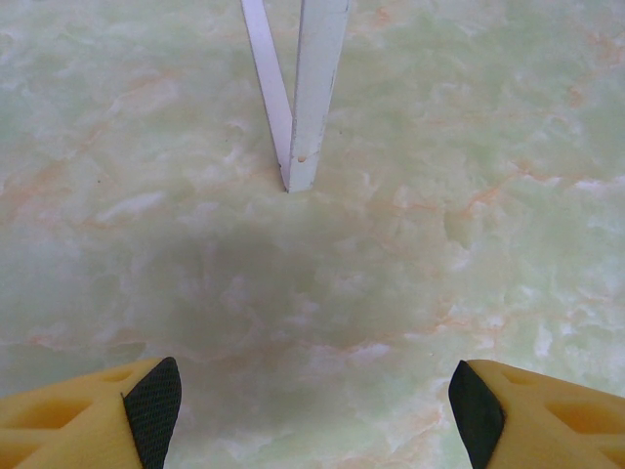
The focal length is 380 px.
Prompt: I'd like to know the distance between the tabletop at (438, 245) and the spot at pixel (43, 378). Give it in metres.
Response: Around 0.178 metres

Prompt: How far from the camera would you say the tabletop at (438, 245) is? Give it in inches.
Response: Around 7.3 inches

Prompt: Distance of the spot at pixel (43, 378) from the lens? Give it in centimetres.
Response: Around 14.9 centimetres

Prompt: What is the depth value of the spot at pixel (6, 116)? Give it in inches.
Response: Around 7.0 inches

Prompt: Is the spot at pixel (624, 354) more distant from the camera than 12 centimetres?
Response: Yes

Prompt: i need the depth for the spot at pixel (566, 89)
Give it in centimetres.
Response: Around 22.5 centimetres

